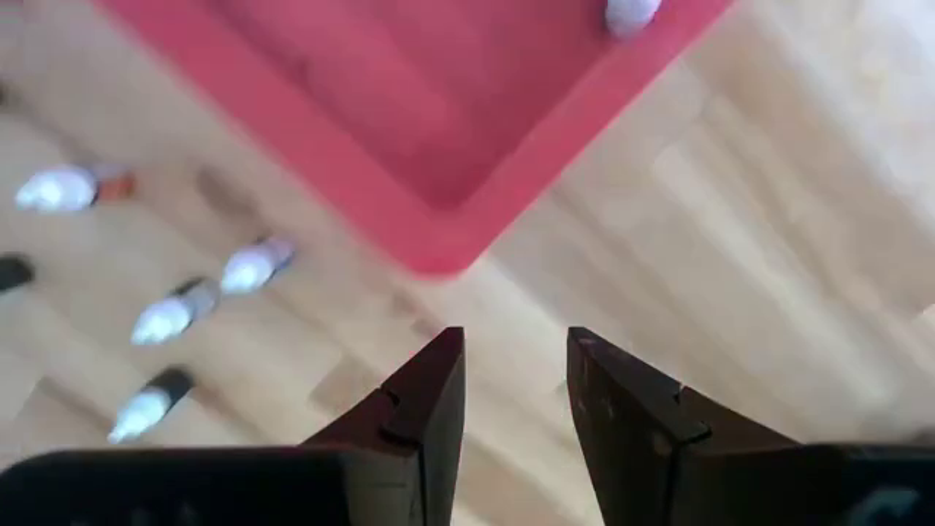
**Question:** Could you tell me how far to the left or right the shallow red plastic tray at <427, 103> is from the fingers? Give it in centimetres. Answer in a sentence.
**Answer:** The arm's lateral step to align the jaws with the shallow red plastic tray at <427, 103> is 3.3 cm to the left.

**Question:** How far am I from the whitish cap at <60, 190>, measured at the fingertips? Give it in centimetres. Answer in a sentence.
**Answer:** Distance from the claw tips to the whitish cap at <60, 190> is estimated at 20.9 cm.

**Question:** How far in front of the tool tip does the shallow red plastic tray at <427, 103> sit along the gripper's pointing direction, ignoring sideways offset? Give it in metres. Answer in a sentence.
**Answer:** In the pointing direction, the distance still to close between the jaws and the shallow red plastic tray at <427, 103> is 0.137 m.

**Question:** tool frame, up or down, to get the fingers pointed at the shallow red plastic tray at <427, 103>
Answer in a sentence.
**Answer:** In the gripper's frame, pointing straight at the shallow red plastic tray at <427, 103> requires the gripper to move up.

